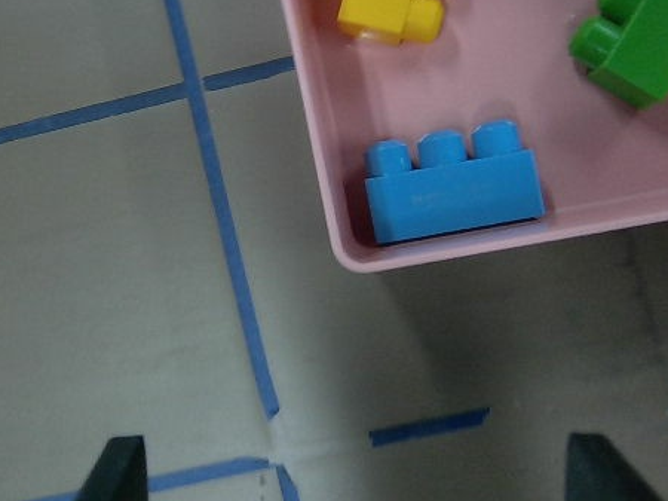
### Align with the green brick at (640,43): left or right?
right

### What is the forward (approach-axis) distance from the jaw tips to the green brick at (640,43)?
0.235 m

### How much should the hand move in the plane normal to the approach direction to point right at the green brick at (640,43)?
right by 0.170 m and up by 0.116 m

